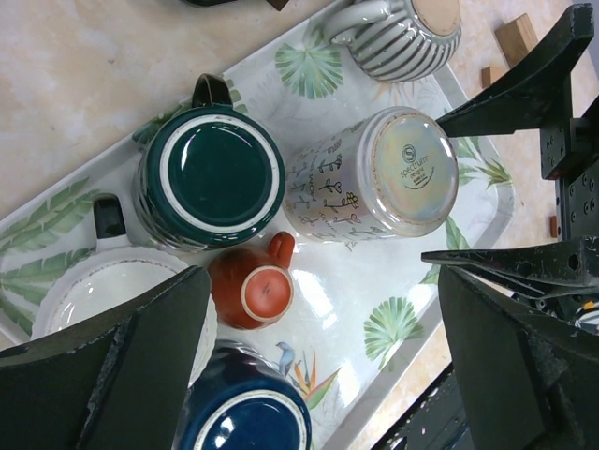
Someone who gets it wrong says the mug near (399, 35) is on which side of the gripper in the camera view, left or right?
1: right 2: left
2: left
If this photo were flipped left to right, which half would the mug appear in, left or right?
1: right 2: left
2: left
